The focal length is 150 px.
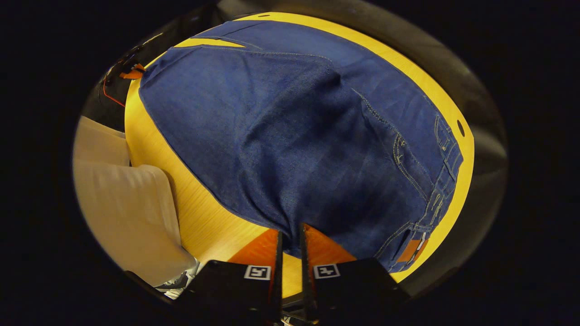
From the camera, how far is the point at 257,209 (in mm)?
150

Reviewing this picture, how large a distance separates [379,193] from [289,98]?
0.17 metres

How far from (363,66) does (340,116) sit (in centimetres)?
13.4

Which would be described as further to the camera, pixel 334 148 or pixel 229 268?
pixel 334 148

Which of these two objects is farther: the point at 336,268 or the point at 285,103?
the point at 285,103

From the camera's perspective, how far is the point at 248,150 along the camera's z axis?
0.514 ft

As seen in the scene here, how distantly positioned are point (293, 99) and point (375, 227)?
0.21m

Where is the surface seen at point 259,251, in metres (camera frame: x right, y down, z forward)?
(-0.025, 0.078, 0.097)

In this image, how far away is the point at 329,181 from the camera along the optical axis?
0.503 ft

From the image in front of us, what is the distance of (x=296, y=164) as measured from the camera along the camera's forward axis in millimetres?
156

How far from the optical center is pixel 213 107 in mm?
167

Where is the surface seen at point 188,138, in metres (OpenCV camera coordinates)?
(-0.146, -0.045, 0.166)

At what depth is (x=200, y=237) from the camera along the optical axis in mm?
162

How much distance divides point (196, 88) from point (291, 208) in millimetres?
253

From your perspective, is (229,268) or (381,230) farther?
(381,230)

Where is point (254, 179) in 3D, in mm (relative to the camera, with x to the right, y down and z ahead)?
(-39, 16, 153)

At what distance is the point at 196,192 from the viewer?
6.42 inches

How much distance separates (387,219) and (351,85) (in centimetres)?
21.4

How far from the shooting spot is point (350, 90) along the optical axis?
16.1cm

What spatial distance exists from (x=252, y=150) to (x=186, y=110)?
0.15 m

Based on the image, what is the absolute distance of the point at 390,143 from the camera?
15.4 centimetres
